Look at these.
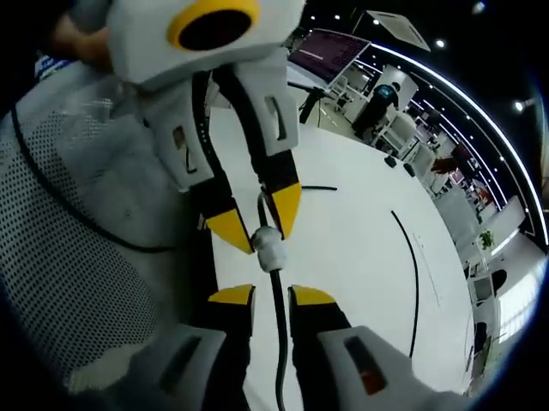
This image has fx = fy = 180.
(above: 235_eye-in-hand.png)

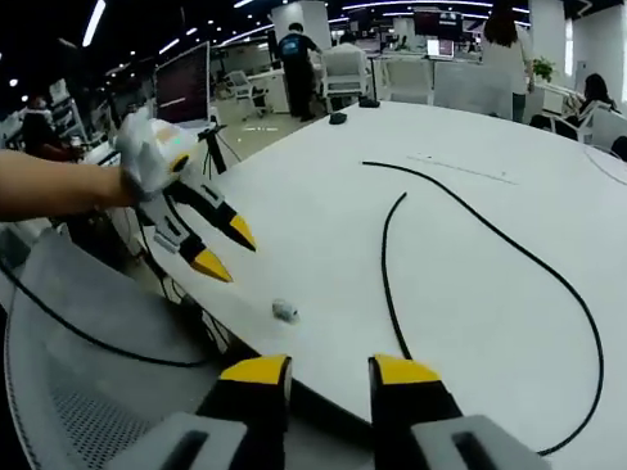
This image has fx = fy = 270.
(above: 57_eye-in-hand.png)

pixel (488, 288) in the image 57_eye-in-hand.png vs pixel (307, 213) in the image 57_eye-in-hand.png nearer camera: Pixel (488, 288) in the image 57_eye-in-hand.png.
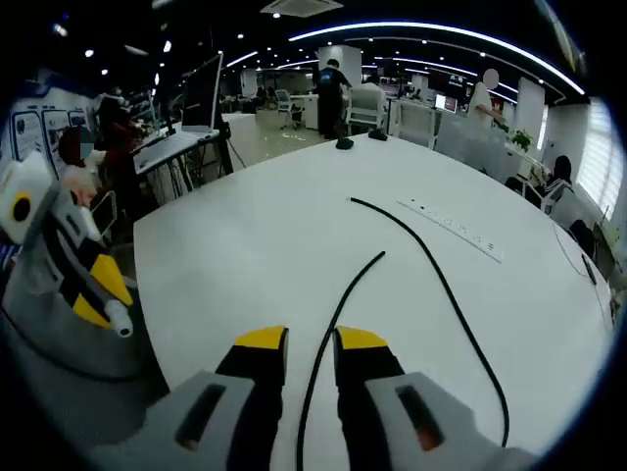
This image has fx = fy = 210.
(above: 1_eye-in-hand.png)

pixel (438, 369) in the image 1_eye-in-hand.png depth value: 18.8 centimetres.
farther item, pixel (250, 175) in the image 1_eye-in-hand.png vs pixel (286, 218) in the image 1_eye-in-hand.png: Pixel (250, 175) in the image 1_eye-in-hand.png.
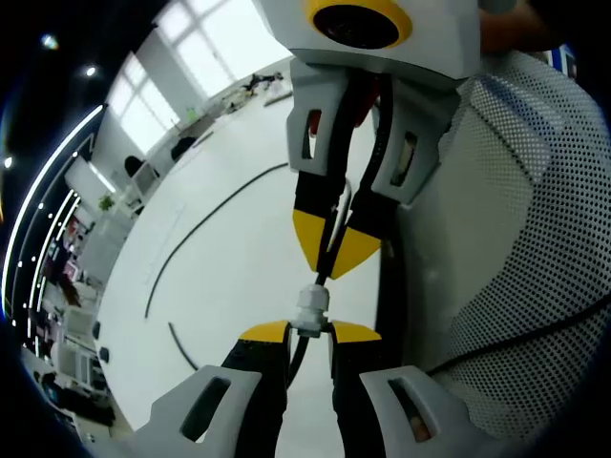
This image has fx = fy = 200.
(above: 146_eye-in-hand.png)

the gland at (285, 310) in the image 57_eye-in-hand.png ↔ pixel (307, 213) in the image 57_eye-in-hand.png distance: 22.7 centimetres.
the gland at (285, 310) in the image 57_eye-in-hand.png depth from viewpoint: 33.4 centimetres.
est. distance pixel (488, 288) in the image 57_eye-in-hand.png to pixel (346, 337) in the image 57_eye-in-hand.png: 20.4 centimetres.
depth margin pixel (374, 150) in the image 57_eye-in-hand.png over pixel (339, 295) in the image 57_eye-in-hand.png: 34.2 centimetres.
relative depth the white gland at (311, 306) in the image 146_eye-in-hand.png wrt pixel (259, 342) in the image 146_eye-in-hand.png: 2.5 centimetres.
